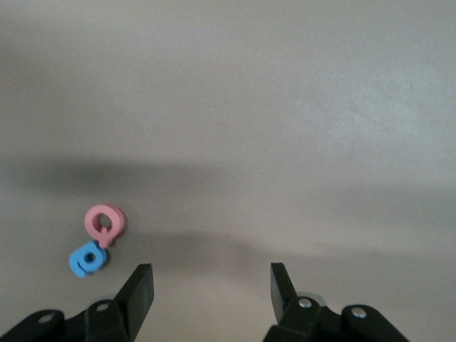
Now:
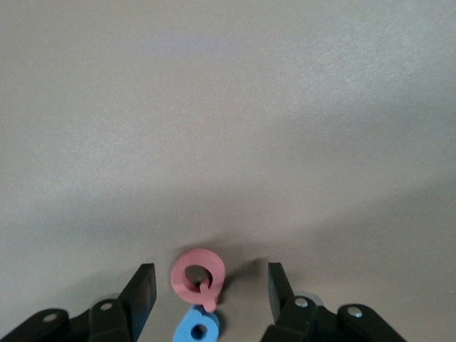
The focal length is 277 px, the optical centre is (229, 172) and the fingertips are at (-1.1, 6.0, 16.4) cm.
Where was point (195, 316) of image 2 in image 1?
[90, 246]
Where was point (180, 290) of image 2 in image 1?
[88, 226]
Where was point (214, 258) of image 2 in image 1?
[118, 215]
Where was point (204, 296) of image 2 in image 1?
[102, 235]
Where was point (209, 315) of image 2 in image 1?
[100, 249]
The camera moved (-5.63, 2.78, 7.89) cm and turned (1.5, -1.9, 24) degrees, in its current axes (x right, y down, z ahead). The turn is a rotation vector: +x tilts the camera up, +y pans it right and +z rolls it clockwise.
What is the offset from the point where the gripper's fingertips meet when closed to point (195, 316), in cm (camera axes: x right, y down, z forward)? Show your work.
In image 1: (90, 246)
Lens distortion: small
Corrected for the turn = (90, 246) rotated by (-1.5, 1.9, -24) degrees = (143, 301)
Shift in x = 143 - 195 = -52 px
Pixels from centre = 143 - 229 = -86 px
Depth = (focal length × move right - pixels from centre × move ahead) / shift = (277 × (-5.63) - (-86) × 7.89) / (-52) = (-1559.51 - (-678.54)) / (-52) = -880.97 / (-52) = 16.9 cm
Right of the camera = (x - centre x) × depth / focal length = (195 - 229) × 16.9 / 277 = -2.1 cm
Down from the camera = (y - centre y) × depth / focal length = (316 - 172) × 16.9 / 277 = 8.8 cm
From the fingertips = (right, down, depth) - fingertips = (-2.1, 8.8, 16.9) - (-1.1, 6.0, 16.4) = (-1.0, 2.8, 0.5) cm
If I closed now, would that point be between the fingertips? no
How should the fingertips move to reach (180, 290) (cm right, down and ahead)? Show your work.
In image 1: (88, 226)
Lens distortion: small
Corrected for the turn = (88, 226) rotated by (-1.5, 1.9, -24) degrees = (133, 283)
Shift in x = 133 - 180 = -47 px
Pixels from centre = 133 - 229 = -96 px
Depth = (focal length × move right - pixels from centre × move ahead) / shift = (277 × (-5.63) - (-96) × 7.89) / (-47) = (-1559.51 - (-757.44)) / (-47) = -802.07 / (-47) = 17.1 cm
Right of the camera = (x - centre x) × depth / focal length = (180 - 229) × 17.1 / 277 = -3.0 cm
Down from the camera = (y - centre y) × depth / focal length = (290 - 172) × 17.1 / 277 = 7.3 cm
From the fingertips = (right, down, depth) - fingertips = (-3.0, 7.3, 17.1) - (-1.1, 6.0, 16.4) = (-1.9, 1.3, 0.7) cm
If I closed now, would that point be between the fingertips? maybe
